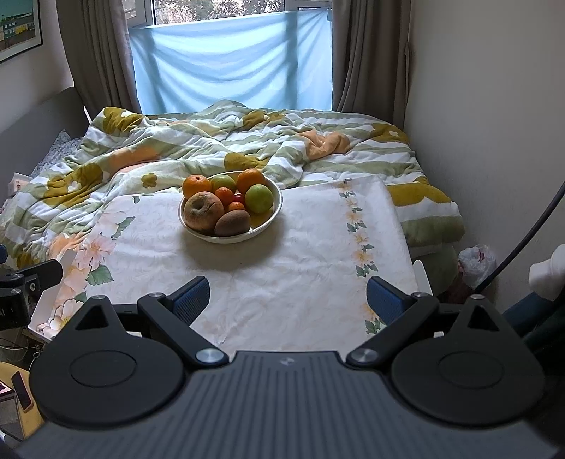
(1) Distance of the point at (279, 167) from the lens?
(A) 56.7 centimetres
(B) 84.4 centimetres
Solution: (B)
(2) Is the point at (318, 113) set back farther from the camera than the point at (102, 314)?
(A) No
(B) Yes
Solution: (B)
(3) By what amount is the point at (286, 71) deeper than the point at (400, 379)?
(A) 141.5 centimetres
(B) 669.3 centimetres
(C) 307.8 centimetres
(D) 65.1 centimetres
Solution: (A)
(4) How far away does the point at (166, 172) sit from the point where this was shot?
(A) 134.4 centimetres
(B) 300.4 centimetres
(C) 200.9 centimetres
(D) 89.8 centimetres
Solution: (D)
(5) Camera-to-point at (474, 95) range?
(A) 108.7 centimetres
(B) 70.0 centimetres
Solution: (B)
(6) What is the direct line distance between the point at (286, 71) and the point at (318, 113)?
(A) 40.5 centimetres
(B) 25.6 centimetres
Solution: (A)
